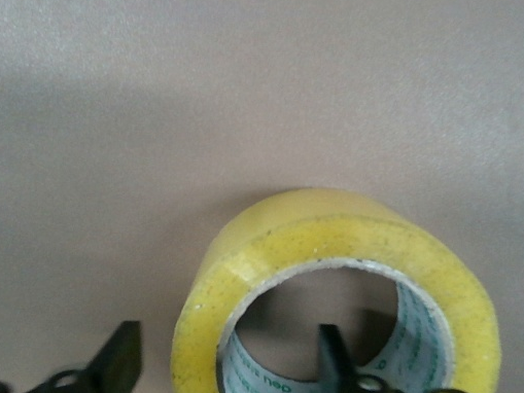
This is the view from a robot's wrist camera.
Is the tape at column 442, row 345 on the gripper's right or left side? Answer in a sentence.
In the photo, the tape at column 442, row 345 is found to the right of the gripper.
